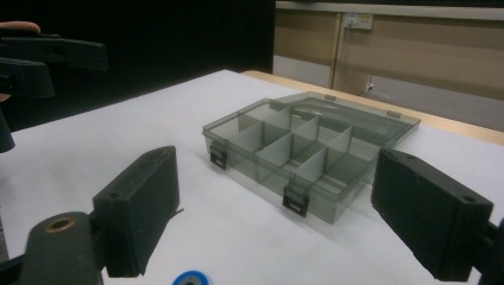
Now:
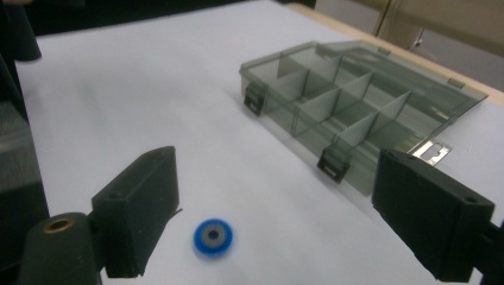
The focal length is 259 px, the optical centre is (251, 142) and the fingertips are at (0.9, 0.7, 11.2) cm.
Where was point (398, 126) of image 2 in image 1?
[352, 158]
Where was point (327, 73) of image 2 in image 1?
[281, 122]
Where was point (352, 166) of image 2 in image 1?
[312, 199]
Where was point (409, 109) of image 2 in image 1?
[357, 142]
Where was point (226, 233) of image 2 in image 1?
[201, 283]
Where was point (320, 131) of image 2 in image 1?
[281, 173]
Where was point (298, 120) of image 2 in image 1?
[259, 167]
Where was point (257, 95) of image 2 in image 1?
[220, 151]
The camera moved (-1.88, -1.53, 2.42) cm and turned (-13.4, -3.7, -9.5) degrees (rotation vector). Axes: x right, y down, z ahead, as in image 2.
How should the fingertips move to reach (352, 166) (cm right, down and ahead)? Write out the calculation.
Match in image 1: (312, 199)
Lens distortion: small
Corrected for the turn = (312, 199) rotated by (13.4, 3.7, 9.5) degrees = (323, 149)
Parallax in x = 323 - 352 = -29 px
Pixels from centre = 323 - 251 = 72 px
Depth = (focal length · move right - pixels from centre · move ahead) / parallax = (259 · (-1.88) - 72 · 2.42) / (-29) = (-486.92 - 174.24) / (-29) = -661.16 / (-29) = 22.8 cm
Right of the camera = (x - centre x) · depth / focal length = (352 - 251) · 22.8 / 259 = 8.9 cm
Down from the camera = (y - centre y) · depth / focal length = (166 - 142) · 22.8 / 259 = 2.1 cm
Offset = (right, down, depth) - fingertips = (8.9, 2.1, 22.8) - (0.9, 0.7, 11.2) = (8.0, 1.4, 11.6) cm
Between the fingers? no
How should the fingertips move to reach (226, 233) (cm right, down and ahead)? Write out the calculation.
Match in image 1: (201, 283)
Lens distortion: small
Corrected for the turn = (201, 283) rotated by (13.4, 3.7, 9.5) degrees = (206, 204)
Parallax in y = 204 - 233 = -29 px
Pixels from centre = 204 - 142 = 62 px
Depth = (focal length · move down - pixels from centre · move ahead) / parallax = (259 · (-1.53) - 62 · 2.42) / (-29) = (-396.27 - 150.04) / (-29) = -546.31 / (-29) = 18.8 cm
Right of the camera = (x - centre x) · depth / focal length = (226 - 251) · 18.8 / 259 = -1.8 cm
Down from the camera = (y - centre y) · depth / focal length = (233 - 142) · 18.8 / 259 = 6.6 cm
Offset = (right, down, depth) - fingertips = (-1.8, 6.6, 18.8) - (0.9, 0.7, 11.2) = (-2.7, 5.9, 7.6) cm
Between the fingers? no
